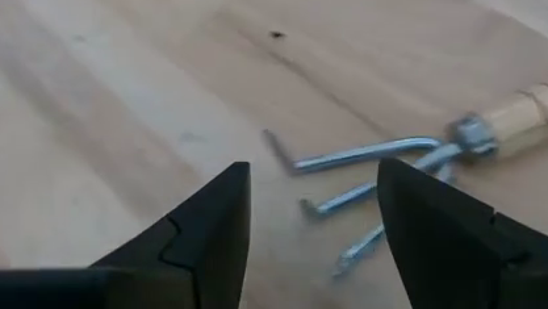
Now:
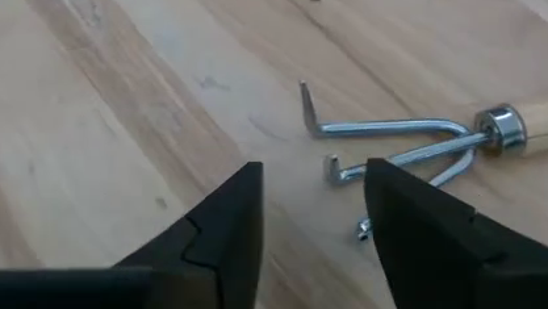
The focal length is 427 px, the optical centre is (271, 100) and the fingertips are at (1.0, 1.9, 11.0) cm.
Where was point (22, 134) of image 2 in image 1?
[21, 217]
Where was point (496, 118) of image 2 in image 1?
[465, 129]
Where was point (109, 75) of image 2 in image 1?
[96, 146]
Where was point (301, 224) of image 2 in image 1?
[283, 263]
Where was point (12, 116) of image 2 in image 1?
[10, 200]
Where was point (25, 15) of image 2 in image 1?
[11, 102]
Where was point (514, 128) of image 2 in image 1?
[483, 136]
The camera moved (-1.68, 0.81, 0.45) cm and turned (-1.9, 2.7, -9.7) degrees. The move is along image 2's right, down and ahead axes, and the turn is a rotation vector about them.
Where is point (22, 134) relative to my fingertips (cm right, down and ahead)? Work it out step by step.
Match in image 1: (21, 217)
Lens distortion: small
Without the rotation = (21, 217) rotated by (1.9, -2.7, 9.7) degrees = (-20, 159)
Parallax in x = -20 - 22 = -42 px
Pixels from centre = -20 - 271 = -291 px
Depth = (focal length * move right - pixels from centre * move ahead) / parallax = (427 * (-1.68) - (-291) * 0.45) / (-42) = (-717.36 - (-130.95)) / (-42) = -586.41 / (-42) = 14.0 cm
Right of the camera = (x - centre x) * depth / focal length = (22 - 271) * 14.0 / 427 = -8.2 cm
Down from the camera = (y - centre y) * depth / focal length = (134 - 100) * 14.0 / 427 = 1.1 cm
From the fingertips = (right, down, depth) - fingertips = (-8.2, 1.1, 14.0) - (1.0, 1.9, 11.0) = (-9.2, -0.8, 3.0) cm
Between the fingers? no
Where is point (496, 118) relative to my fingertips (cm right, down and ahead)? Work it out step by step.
Match in image 1: (465, 129)
Lens distortion: small
Without the rotation = (465, 129) rotated by (1.9, -2.7, 9.7) degrees = (435, 144)
Parallax in x = 435 - 496 = -61 px
Pixels from centre = 435 - 271 = 164 px
Depth = (focal length * move right - pixels from centre * move ahead) / parallax = (427 * (-1.68) - 164 * 0.45) / (-61) = (-717.36 - 73.8) / (-61) = -791.16 / (-61) = 13.0 cm
Right of the camera = (x - centre x) * depth / focal length = (496 - 271) * 13.0 / 427 = 6.9 cm
Down from the camera = (y - centre y) * depth / focal length = (118 - 100) * 13.0 / 427 = 0.5 cm
From the fingertips = (right, down, depth) - fingertips = (6.9, 0.5, 13.0) - (1.0, 1.9, 11.0) = (5.9, -1.4, 2.0) cm
Between the fingers? no
